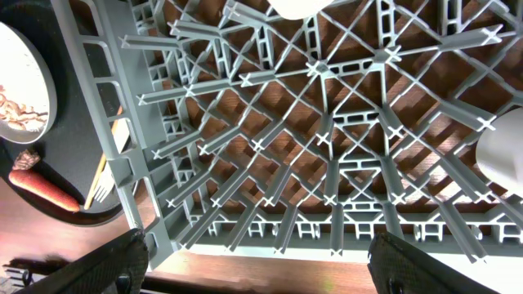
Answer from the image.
What is the projected distance from the fingertips to the grey rack @ (264, 233) along the approach direction?
[A] 11 cm [B] 20 cm
[B] 20 cm
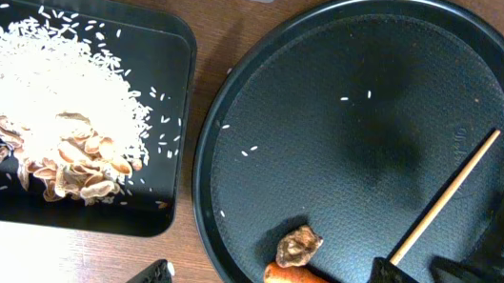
What is the projected distance from the fingertips to the black rectangular tray @ (154, 45) along the approach direction?
[A] 43 cm [B] 22 cm
[B] 22 cm
